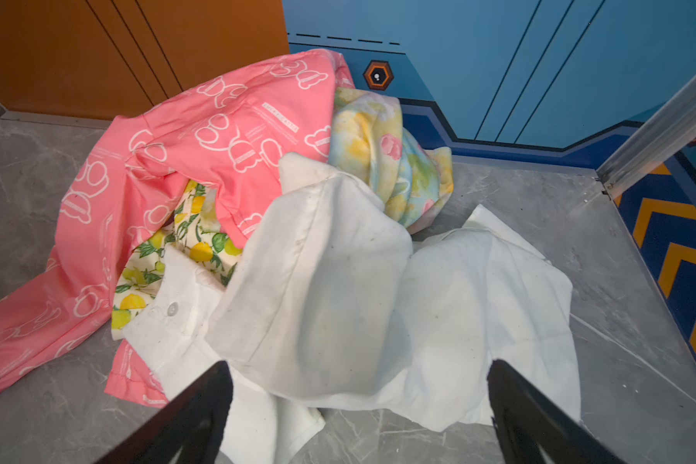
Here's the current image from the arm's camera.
**does the gripper need to shift left to line up with the lemon-print cloth seen at (196, 236)**
yes

**What is the fingertip distance to the coral-pink bear-print garment seen at (217, 136)?**
That's about 24.5cm.

**The lemon-print cloth seen at (196, 236): how far in front of the fingers, along the direction the hand points?**
18.0cm.

